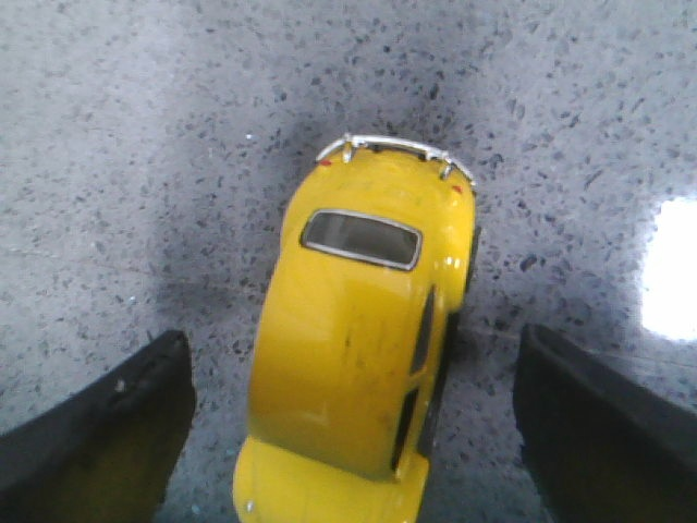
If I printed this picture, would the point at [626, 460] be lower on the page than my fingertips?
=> yes
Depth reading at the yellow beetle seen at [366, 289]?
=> 4.2 inches
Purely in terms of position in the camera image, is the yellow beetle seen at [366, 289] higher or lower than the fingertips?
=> higher
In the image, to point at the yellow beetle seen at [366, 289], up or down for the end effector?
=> up
